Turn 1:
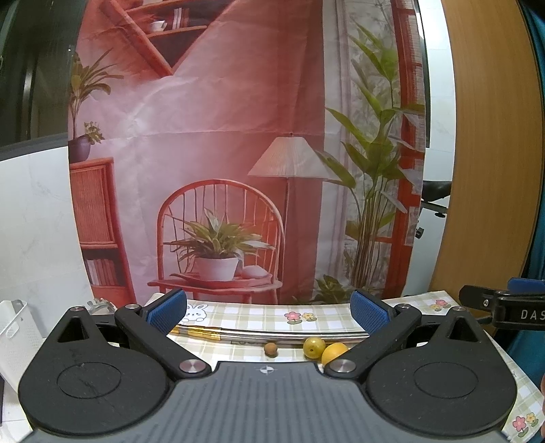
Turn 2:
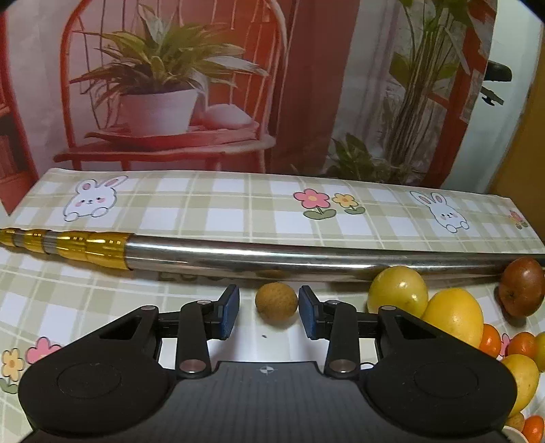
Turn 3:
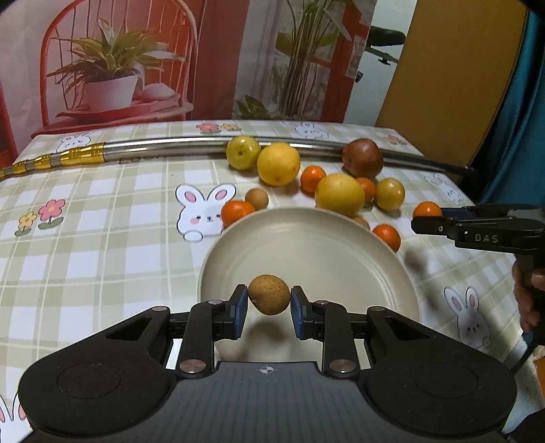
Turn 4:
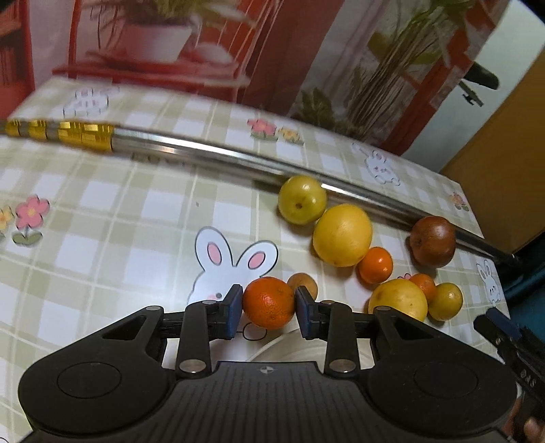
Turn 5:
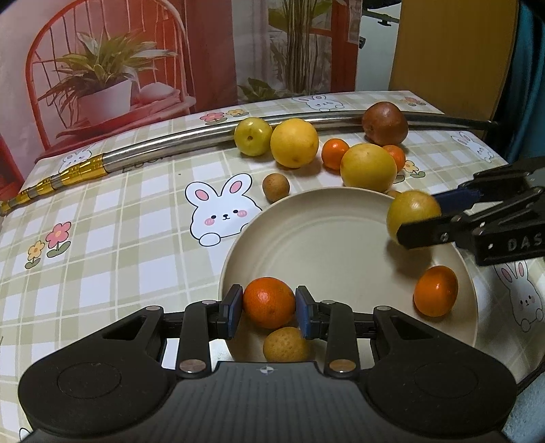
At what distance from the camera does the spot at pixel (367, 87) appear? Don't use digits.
ninety-five centimetres
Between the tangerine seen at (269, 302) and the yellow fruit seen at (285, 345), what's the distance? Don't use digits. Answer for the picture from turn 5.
three centimetres
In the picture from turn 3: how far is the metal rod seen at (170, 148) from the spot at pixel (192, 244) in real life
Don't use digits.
seventeen centimetres
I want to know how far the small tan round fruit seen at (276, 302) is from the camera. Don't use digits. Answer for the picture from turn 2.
sixteen centimetres
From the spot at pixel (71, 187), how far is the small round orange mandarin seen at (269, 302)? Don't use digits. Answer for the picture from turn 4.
twenty-one centimetres
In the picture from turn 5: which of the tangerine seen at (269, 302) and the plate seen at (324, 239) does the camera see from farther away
the plate
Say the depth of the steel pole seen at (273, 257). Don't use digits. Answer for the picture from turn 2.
eighteen centimetres
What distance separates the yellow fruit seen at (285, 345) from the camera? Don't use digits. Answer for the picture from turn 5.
thirteen centimetres
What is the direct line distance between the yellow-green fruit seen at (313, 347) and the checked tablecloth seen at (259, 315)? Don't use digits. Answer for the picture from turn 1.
twenty centimetres
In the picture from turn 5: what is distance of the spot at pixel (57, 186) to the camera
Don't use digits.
twenty-seven centimetres
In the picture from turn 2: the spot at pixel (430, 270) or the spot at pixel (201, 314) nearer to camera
the spot at pixel (201, 314)
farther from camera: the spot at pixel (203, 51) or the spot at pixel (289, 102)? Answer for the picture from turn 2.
the spot at pixel (289, 102)
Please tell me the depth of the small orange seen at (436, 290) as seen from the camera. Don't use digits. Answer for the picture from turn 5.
fifteen centimetres
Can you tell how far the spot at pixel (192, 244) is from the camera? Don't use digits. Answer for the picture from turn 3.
twenty-four centimetres
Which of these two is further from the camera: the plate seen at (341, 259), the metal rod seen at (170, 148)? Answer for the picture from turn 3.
the metal rod
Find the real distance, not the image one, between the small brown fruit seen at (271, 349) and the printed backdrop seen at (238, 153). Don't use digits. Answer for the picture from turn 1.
fifty-two centimetres
